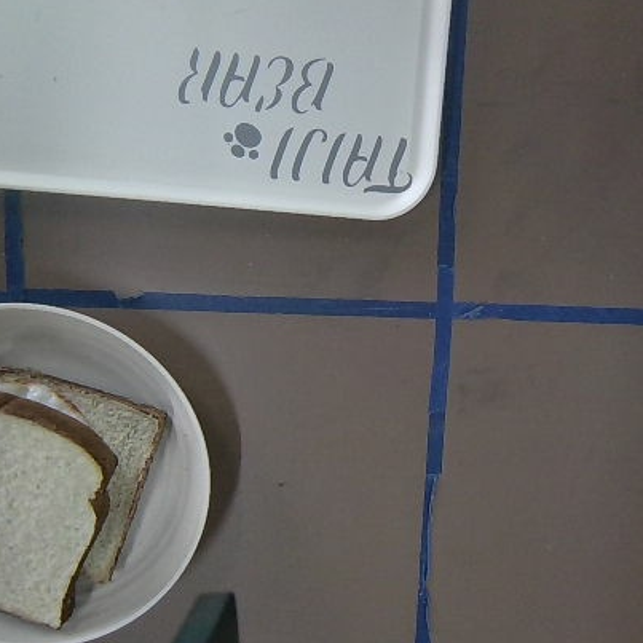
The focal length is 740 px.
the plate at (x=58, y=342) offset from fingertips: left: 0.21 m, then up: 0.03 m, then forward: 0.26 m
